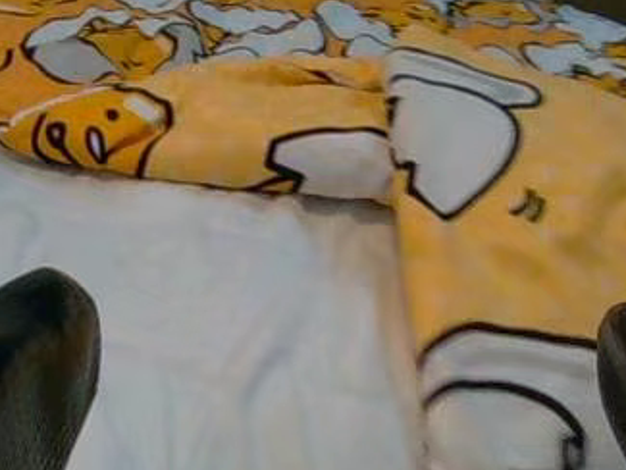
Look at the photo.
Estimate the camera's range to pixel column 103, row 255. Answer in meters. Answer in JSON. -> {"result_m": 0.434}
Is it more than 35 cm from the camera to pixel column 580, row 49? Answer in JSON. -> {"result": true}
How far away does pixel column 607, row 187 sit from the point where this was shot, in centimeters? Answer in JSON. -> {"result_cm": 45.6}
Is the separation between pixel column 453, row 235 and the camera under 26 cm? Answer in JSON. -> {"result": false}
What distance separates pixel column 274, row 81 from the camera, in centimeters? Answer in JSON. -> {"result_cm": 59.5}
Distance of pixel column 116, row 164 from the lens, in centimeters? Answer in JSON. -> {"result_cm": 51.1}
